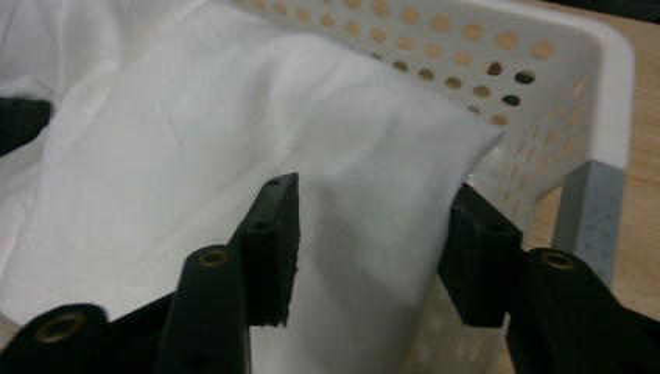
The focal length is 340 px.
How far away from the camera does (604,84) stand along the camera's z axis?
0.118 m

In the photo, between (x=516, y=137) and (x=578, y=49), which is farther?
(x=516, y=137)

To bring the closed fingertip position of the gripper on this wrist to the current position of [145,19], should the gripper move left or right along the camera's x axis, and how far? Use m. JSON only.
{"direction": "left", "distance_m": 0.123}

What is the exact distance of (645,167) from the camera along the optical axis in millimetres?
191

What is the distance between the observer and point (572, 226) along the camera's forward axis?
10.0 centimetres

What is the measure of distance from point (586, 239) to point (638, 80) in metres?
0.195

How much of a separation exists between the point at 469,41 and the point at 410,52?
0.099 feet

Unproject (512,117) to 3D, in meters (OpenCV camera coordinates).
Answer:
(0.098, -0.037, 0.179)

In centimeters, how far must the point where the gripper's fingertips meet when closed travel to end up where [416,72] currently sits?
10.7

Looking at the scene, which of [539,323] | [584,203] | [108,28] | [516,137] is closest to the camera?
[539,323]

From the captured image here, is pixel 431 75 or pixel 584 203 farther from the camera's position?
pixel 431 75

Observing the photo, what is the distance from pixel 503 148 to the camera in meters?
0.198

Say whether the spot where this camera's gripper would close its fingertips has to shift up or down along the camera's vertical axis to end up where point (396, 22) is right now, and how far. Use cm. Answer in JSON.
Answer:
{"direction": "up", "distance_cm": 8.8}

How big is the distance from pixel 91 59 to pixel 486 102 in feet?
0.797

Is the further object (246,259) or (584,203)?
(584,203)

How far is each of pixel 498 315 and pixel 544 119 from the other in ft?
0.403

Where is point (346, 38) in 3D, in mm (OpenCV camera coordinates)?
(9, -83, 188)

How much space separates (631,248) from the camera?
172 millimetres

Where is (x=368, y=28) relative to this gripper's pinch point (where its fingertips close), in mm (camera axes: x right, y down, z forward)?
(11, -89, 64)

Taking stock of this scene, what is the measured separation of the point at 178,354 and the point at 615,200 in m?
0.120

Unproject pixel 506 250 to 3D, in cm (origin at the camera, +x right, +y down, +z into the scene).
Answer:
(3.8, 1.4, 7.2)

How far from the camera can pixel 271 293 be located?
2.96 inches

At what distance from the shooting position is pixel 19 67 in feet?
0.733

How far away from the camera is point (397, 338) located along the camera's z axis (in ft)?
0.329

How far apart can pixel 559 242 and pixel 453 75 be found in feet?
0.339

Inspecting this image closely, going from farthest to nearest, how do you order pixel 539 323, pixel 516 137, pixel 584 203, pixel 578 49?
pixel 516 137 > pixel 578 49 > pixel 584 203 > pixel 539 323

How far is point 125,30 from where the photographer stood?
0.212 m
